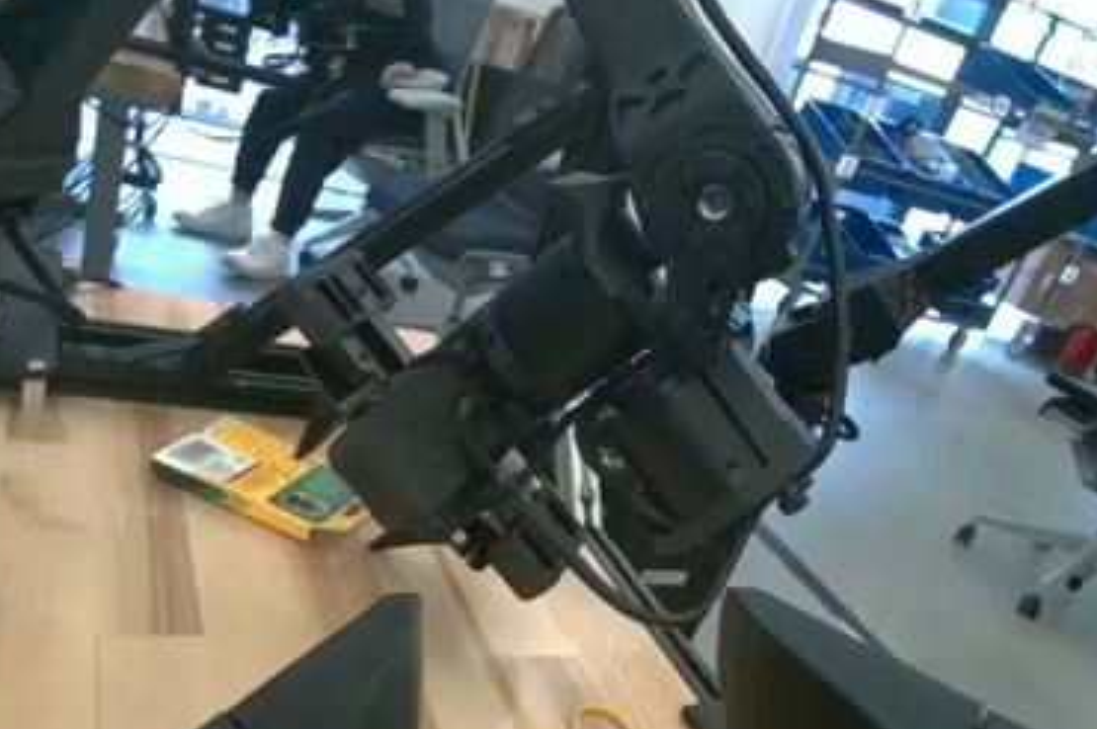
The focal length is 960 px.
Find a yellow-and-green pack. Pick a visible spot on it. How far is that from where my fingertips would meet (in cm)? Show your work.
Where the fingertips would meet: at (584, 634), depth ~ 11.0 cm
Yellow-and-green pack: at (229, 460), depth ~ 52.3 cm
Ahead = object depth - fingertip depth = 52.3 - 11.0 = 41.3 cm
Right of the fingertips ~ -15.5 cm
Down from the fingertips ~ -2.2 cm
Straight-line distance = sqrt(ahead**2 + right**2 + down**2) = sqrt(41.3**2 + (-15.5)**2 + (-2.2)**2) = 44.2 cm
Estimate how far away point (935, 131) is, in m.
4.402
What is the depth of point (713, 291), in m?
0.342
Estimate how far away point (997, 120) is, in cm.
445.4
